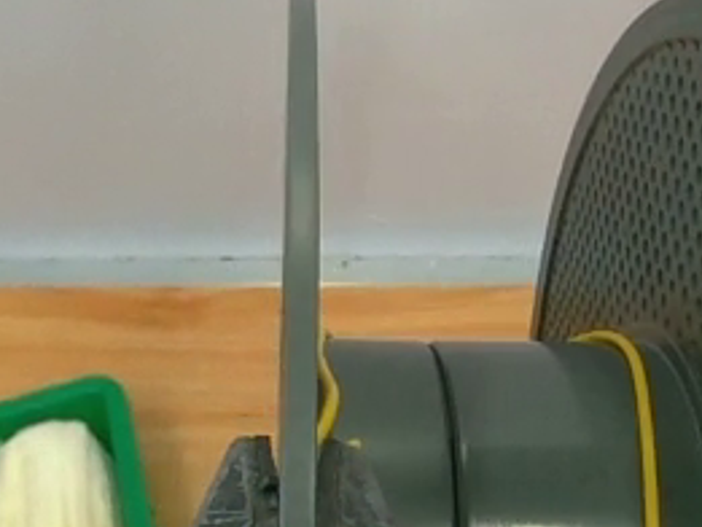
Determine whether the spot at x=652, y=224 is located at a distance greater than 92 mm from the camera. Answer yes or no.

Yes.

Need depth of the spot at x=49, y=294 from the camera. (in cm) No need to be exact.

Around 73 cm.

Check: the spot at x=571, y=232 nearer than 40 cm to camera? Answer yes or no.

Yes.

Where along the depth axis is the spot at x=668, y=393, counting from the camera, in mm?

Around 173 mm.

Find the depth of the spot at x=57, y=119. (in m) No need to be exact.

Around 0.66 m.

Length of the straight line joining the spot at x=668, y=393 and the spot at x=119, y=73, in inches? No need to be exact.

Around 20 in.

